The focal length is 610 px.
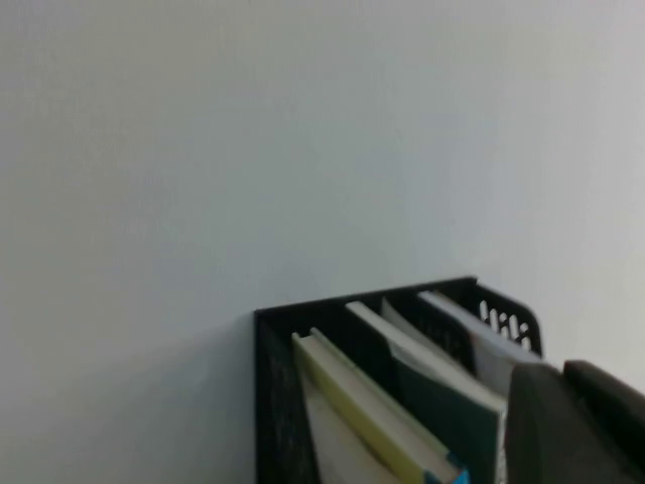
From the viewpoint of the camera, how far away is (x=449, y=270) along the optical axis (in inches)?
24.39

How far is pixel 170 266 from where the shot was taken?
46.8 cm

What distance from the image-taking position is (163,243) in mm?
459

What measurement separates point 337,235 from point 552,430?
45.7 centimetres

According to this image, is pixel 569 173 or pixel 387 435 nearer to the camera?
pixel 387 435

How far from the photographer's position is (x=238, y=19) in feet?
1.425

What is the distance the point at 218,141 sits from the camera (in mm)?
455

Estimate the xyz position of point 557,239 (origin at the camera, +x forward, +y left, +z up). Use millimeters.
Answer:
(684, -267, 12)

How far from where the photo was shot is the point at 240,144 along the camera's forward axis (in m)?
0.466

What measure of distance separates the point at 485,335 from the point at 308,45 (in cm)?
27.2

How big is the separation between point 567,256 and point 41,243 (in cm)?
55.2

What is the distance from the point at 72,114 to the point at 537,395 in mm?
376

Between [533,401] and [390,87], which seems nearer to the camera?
[533,401]

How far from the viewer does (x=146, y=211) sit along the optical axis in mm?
445

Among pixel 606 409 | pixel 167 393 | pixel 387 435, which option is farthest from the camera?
pixel 167 393

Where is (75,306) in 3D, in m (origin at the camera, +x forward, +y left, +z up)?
(0.440, 0.175, -0.040)

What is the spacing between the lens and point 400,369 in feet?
1.569

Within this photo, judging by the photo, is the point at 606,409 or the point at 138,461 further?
the point at 138,461

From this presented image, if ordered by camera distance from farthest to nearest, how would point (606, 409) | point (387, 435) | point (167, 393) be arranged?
point (167, 393), point (387, 435), point (606, 409)

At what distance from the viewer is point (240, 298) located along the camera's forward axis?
50.8cm

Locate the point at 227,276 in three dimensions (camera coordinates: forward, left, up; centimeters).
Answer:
(49.6, 7.5, -2.2)

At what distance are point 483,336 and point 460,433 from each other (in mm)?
100

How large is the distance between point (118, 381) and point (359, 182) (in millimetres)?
258
